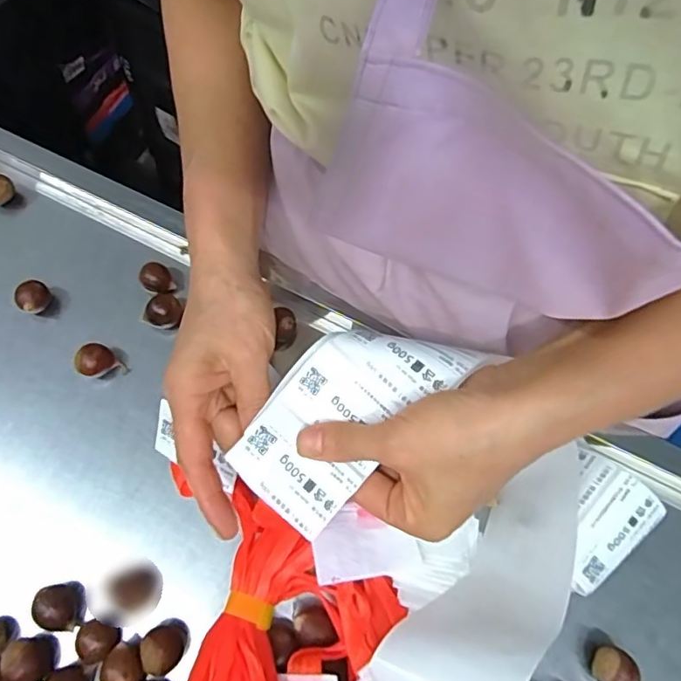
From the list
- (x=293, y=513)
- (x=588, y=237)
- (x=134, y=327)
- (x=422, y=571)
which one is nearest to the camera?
(x=588, y=237)

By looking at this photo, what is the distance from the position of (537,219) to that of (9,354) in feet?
1.153

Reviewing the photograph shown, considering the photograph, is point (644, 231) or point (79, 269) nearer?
point (644, 231)

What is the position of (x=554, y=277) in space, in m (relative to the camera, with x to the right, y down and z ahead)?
(0.078, -0.024, 0.216)

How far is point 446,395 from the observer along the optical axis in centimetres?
26.8

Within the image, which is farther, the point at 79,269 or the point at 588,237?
the point at 79,269

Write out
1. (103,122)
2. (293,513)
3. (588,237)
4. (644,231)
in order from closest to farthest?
(644,231), (588,237), (293,513), (103,122)

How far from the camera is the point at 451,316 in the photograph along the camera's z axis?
0.317 meters

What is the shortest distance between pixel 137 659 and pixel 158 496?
0.286ft

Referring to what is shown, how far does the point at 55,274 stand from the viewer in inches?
15.55

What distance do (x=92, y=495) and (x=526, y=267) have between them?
0.290 meters

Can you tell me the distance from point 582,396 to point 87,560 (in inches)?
11.51

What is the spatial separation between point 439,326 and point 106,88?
44.65 inches

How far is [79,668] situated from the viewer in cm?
30.8

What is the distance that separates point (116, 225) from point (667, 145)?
37.0 cm

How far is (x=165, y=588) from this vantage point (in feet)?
1.110

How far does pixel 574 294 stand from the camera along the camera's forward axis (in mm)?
220

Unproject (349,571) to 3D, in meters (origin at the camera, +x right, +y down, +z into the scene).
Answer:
(0.003, 0.123, 0.313)

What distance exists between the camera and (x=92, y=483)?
0.350 m

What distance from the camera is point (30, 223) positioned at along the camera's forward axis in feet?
1.347

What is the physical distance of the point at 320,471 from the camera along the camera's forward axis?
0.966 feet

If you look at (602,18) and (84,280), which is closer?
(602,18)

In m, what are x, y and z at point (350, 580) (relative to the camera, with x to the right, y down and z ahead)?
(0.004, 0.126, 0.311)
